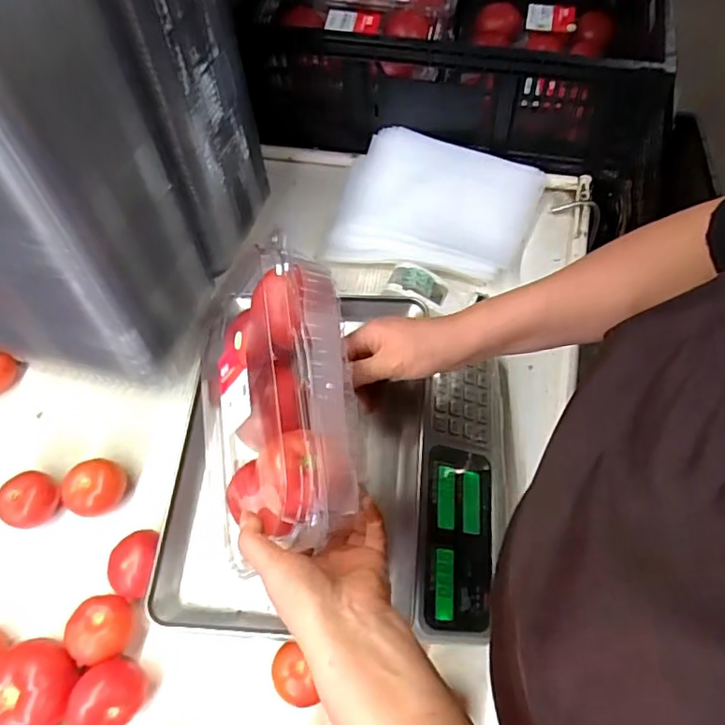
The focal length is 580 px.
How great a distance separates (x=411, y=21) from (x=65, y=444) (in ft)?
2.511

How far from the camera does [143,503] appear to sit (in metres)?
0.713

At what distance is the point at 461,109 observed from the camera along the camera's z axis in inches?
31.51

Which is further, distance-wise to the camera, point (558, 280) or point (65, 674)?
point (65, 674)

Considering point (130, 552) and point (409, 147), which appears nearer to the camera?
point (130, 552)

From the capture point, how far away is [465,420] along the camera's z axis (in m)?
0.640

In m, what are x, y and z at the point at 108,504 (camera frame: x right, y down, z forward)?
(-0.285, 0.160, 0.676)

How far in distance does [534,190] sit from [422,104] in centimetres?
20.3

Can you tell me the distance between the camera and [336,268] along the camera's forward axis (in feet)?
2.584

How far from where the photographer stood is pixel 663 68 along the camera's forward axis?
0.676 metres

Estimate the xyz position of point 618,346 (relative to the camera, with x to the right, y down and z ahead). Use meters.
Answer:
(0.168, -0.011, 0.364)

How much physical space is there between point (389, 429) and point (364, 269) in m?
0.274

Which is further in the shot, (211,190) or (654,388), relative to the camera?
(211,190)

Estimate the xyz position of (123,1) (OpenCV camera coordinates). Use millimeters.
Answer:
(-209, -319, 518)

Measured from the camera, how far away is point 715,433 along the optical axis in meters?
0.241

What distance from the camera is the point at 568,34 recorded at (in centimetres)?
94.5

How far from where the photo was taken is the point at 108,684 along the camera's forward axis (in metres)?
0.580

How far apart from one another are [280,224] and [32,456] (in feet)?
1.421

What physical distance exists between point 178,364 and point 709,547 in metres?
0.613

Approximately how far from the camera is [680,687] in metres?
0.202

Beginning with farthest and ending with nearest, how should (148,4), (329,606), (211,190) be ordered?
1. (211,190)
2. (148,4)
3. (329,606)

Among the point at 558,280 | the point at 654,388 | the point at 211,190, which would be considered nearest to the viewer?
the point at 654,388

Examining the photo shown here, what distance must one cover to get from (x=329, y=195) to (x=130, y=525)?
0.512 m
